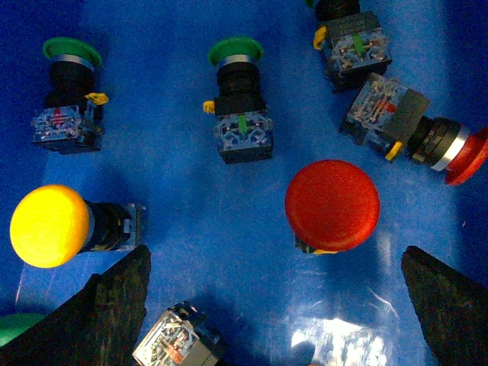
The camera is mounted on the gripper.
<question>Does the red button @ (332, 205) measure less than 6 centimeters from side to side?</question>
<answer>Yes</answer>
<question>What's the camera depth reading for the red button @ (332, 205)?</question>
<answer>Approximately 11.6 centimeters</answer>
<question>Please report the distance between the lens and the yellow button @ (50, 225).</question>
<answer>Approximately 13.0 centimeters</answer>
